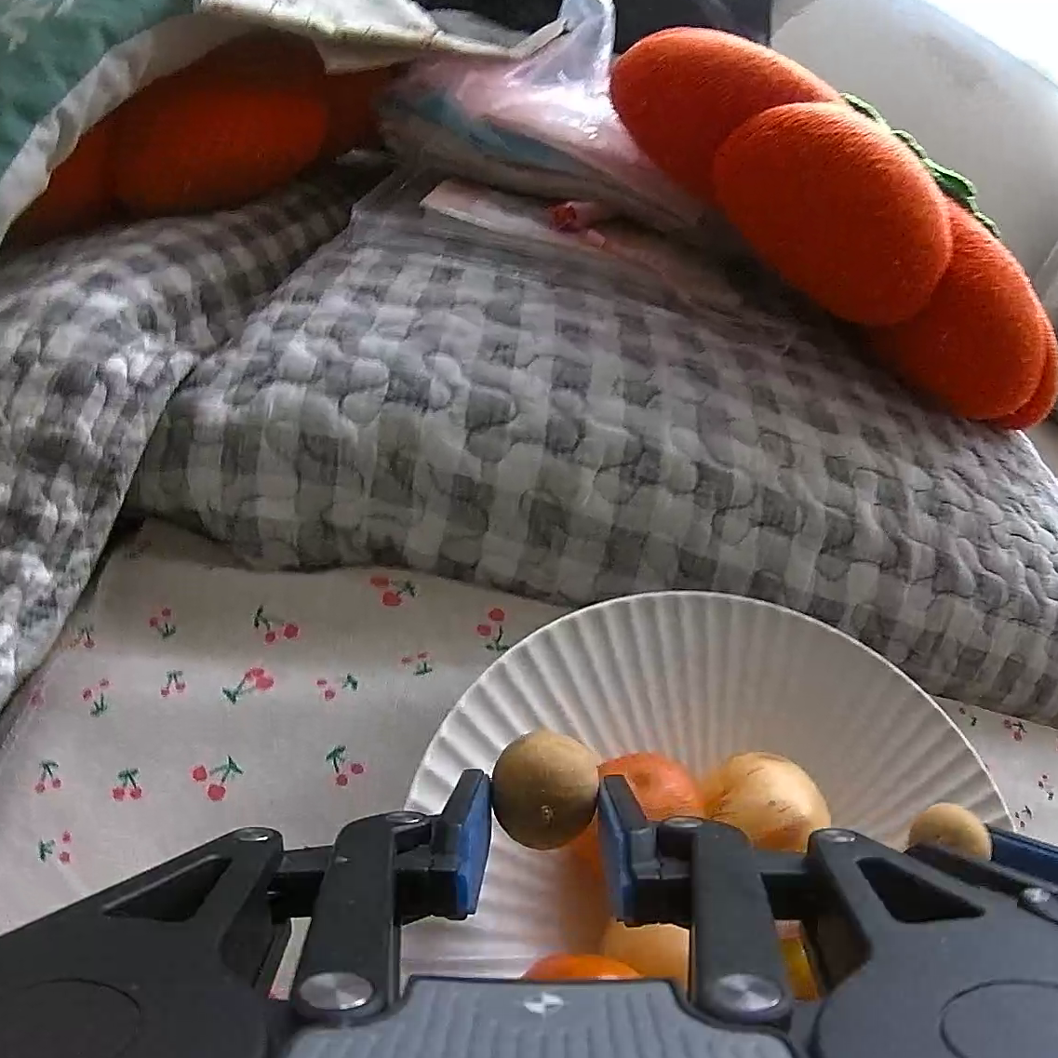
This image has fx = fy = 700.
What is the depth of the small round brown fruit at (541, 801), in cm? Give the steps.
Physical size ~ 2.5 cm
Edges: (535, 849), (552, 732)
Apparent size = sqrt((552 - 535)**2 + (849 - 732)**2) = 118 px
Distance = focal length * physical size / apparent size = 700 * 2.5 / 118 = 14.8 cm
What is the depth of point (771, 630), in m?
0.236
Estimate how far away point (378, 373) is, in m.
0.240
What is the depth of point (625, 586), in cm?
26.4
